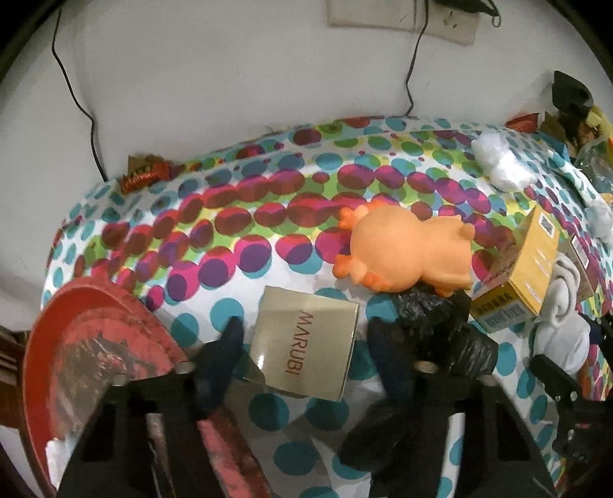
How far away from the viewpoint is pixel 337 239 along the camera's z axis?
0.532ft

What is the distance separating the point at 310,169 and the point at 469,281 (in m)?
0.154

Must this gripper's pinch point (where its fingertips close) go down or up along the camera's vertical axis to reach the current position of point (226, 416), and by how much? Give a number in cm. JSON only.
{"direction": "down", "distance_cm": 3.7}

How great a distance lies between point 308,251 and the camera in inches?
6.31

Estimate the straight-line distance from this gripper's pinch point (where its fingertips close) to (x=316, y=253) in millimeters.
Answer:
49

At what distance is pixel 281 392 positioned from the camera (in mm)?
122

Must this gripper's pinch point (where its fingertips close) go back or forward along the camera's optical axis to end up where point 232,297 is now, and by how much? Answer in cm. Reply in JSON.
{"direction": "forward", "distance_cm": 2.0}

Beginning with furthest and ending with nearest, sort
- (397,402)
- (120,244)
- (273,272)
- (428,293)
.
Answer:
1. (120,244)
2. (273,272)
3. (428,293)
4. (397,402)

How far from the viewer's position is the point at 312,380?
0.283ft

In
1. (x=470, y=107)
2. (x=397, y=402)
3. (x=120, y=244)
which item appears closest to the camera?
(x=397, y=402)

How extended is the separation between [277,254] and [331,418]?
0.364 feet

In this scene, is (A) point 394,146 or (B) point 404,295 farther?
(A) point 394,146

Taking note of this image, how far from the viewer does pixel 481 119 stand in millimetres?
222

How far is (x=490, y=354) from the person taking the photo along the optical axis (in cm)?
8.4

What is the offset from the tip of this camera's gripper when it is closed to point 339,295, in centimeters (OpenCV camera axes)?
(2.1, -1.2, 1.4)

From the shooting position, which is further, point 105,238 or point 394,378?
point 105,238

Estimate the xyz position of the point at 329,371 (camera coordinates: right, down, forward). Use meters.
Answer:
(0.010, 0.045, 0.087)

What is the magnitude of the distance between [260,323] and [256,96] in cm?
20.9

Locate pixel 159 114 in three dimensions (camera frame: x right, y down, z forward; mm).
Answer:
(-148, -147, 172)

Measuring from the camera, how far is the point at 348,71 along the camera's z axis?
0.174m

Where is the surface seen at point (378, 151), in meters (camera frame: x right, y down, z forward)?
(0.069, -0.103, 0.200)

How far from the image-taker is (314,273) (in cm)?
15.2

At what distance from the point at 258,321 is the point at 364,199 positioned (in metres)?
0.126

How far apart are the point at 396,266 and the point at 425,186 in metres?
0.110

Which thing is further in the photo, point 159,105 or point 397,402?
point 159,105

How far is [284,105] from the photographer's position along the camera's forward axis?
0.665 ft

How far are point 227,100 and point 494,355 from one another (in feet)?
0.938
